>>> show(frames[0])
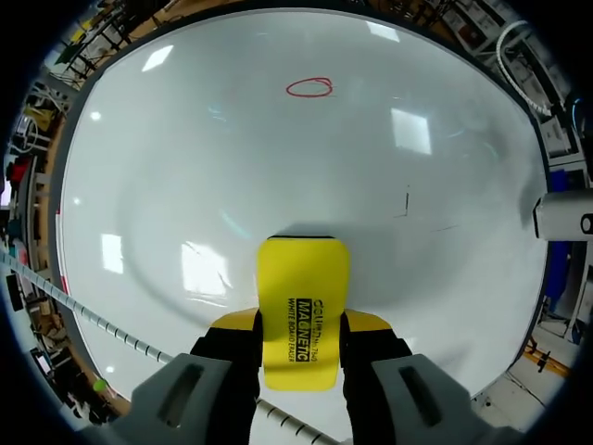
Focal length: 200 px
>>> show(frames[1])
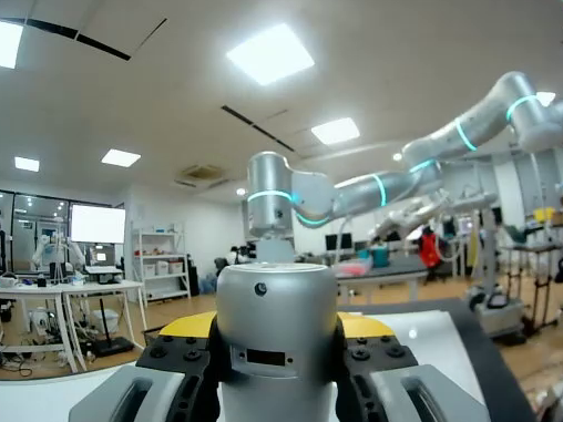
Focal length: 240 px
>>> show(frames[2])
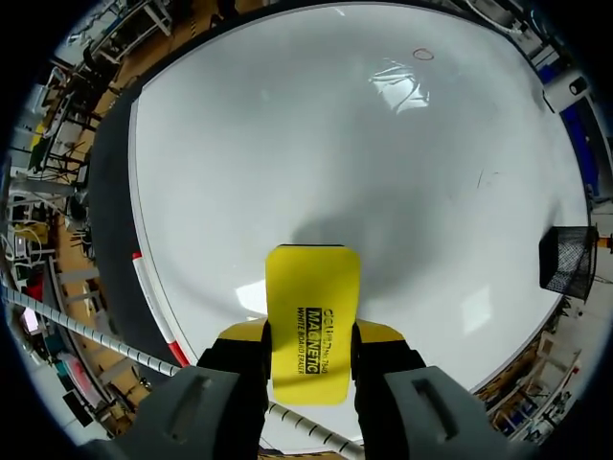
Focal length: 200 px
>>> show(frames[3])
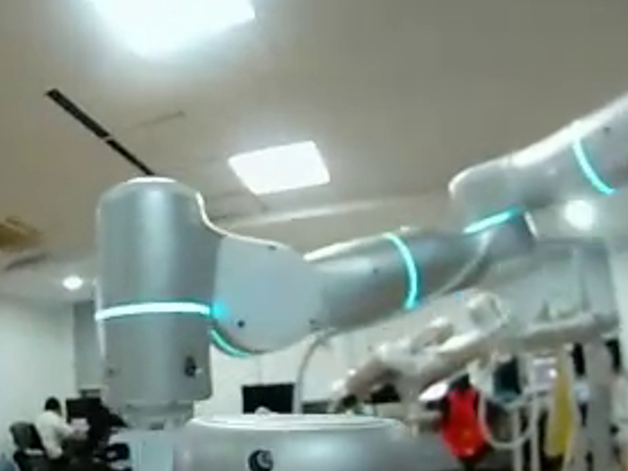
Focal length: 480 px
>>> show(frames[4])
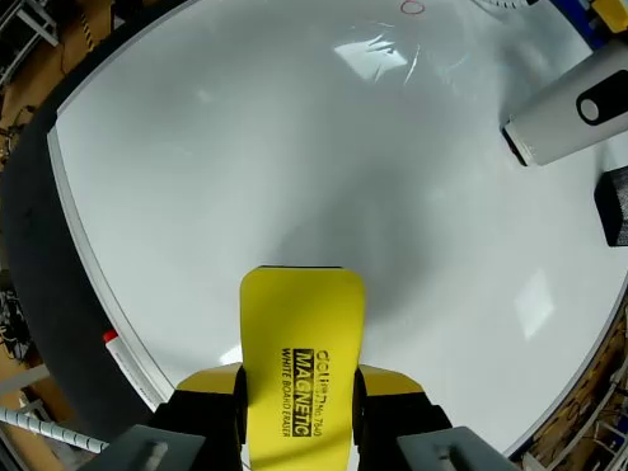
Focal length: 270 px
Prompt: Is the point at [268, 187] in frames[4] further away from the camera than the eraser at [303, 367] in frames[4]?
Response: Yes

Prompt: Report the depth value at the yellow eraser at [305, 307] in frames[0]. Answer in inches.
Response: 3.7 inches

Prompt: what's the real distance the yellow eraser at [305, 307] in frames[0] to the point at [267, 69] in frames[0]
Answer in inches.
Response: 6.9 inches

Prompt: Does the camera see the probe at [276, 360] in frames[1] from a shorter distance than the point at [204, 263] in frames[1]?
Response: Yes

